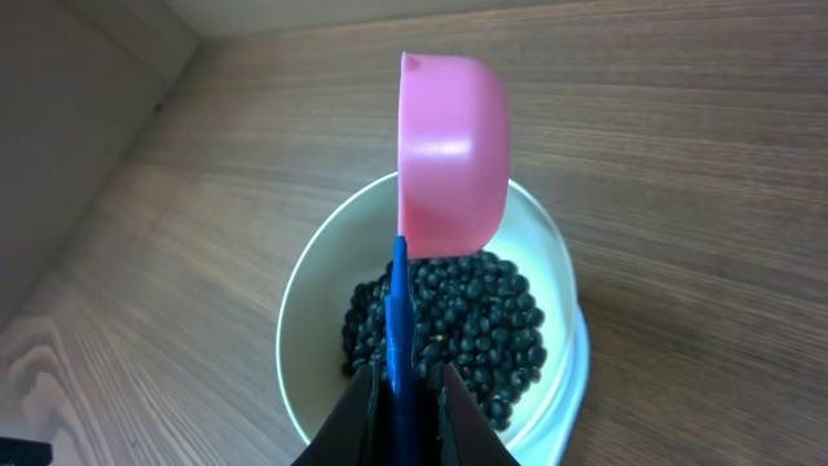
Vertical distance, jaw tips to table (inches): 7.6
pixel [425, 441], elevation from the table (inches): 7.9
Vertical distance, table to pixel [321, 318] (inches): 3.0
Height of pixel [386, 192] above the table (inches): 3.8
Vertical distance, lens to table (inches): 11.1
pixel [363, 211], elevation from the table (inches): 3.6
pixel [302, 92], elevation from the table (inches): 0.0
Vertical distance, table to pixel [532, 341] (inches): 1.8
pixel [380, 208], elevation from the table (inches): 3.5
